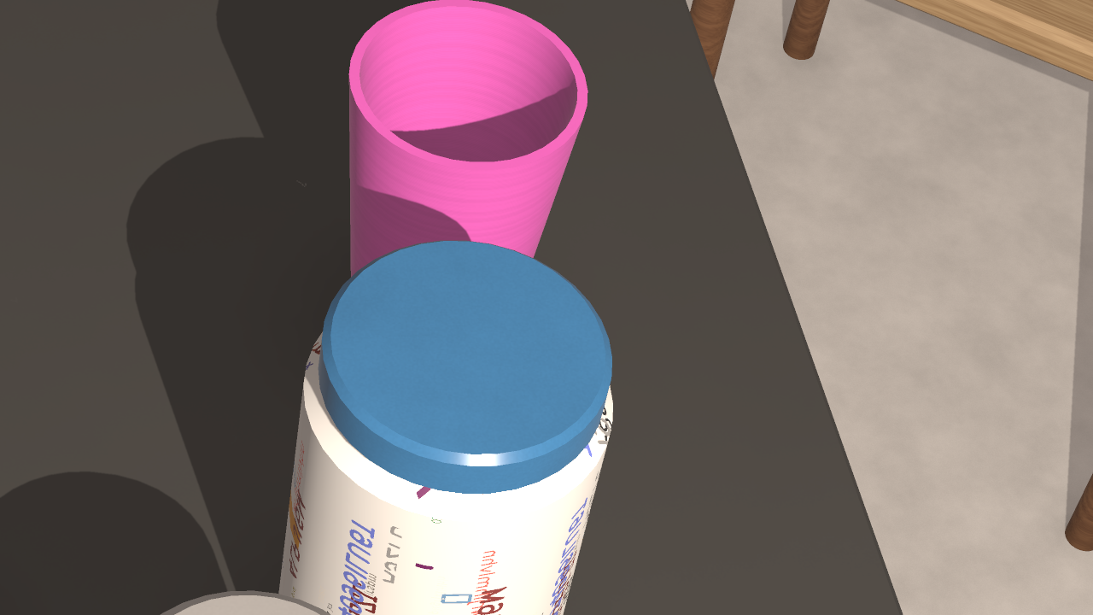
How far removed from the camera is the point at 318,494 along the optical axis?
67.1 centimetres

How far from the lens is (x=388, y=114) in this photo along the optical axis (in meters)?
0.81

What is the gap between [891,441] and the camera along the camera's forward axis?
6.808ft

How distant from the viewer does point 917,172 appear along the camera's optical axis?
89.42 inches

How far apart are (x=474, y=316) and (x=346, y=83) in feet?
0.90

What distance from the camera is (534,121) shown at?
80.9 centimetres

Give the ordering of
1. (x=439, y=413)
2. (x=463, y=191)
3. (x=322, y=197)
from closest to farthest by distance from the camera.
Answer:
(x=439, y=413)
(x=463, y=191)
(x=322, y=197)

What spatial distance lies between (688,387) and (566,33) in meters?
0.16

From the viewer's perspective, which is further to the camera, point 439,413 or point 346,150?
point 346,150

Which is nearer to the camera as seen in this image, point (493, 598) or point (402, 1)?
point (493, 598)

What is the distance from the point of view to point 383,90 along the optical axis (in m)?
0.80

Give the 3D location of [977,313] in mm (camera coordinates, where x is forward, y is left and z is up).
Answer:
(2176, -347, -4)

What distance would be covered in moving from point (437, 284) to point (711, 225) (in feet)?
0.81

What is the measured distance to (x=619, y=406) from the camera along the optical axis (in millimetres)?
847

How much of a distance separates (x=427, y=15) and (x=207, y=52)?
0.504 feet

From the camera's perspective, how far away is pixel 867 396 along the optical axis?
2.10 metres

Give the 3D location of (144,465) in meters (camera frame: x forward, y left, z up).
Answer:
(0.806, 0.120, -0.047)
